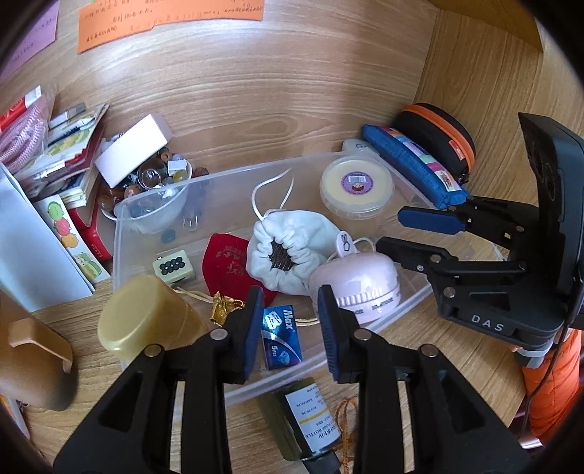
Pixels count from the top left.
How far is the white drawstring pouch at (292, 251) from where the picture was taken? Approx. 0.163 m.
depth check: the yellow lidded tub at (356, 186) beyond the dark labelled bottle at (311, 412)? Answer yes or no. Yes.
For the log: distance between the red pouch at (228, 262) and the mahjong tile at (173, 266)? Approx. 0.050 m.
Can you tell me which is farther away, the point at (355, 376) or the mahjong tile at (173, 266)? The mahjong tile at (173, 266).
Hey, which is nearer the camera, the red pouch at (228, 262) or the point at (467, 304)? The point at (467, 304).
distance from camera to the white box at (131, 149)? Approx. 0.149 m.
Looking at this photo, what's the depth of the point at (269, 141)? Approx. 0.295 m.
Who's closer to the camera, the point at (345, 238) or the point at (434, 69)? The point at (345, 238).
